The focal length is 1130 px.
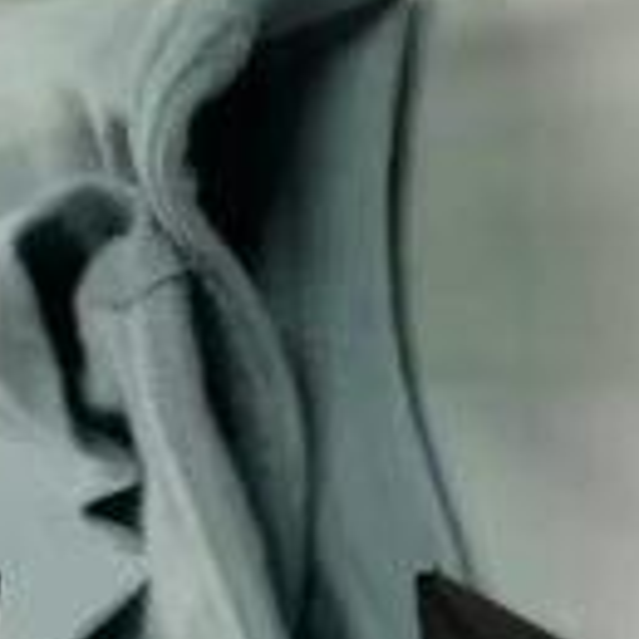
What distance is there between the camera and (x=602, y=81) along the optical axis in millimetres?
157

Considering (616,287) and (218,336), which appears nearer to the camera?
(616,287)

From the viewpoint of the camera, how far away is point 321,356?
0.201 meters

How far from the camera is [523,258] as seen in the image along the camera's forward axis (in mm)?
173

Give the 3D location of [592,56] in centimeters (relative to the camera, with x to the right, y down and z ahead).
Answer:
(3.6, -3.5, 15.6)

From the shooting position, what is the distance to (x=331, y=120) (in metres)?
0.191

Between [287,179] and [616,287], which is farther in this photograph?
[287,179]

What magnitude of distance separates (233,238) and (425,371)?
4.4 cm

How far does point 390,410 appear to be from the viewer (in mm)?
196

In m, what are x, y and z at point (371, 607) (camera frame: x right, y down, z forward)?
(0.009, 0.052, 0.204)

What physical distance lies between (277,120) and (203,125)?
0.015 m

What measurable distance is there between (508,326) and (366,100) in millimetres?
43

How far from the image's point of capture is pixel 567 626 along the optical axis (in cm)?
18.4

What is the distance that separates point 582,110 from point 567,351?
0.117ft

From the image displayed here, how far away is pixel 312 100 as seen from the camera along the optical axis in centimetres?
19.2

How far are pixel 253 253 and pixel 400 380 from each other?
0.036 meters

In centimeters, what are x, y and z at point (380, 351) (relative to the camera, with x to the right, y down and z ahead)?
(1.0, 0.6, 19.4)

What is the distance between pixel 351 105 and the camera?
0.615ft

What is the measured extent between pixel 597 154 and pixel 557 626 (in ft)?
0.253

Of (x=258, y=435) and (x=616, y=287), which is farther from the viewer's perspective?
(x=258, y=435)

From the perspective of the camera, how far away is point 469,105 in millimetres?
170
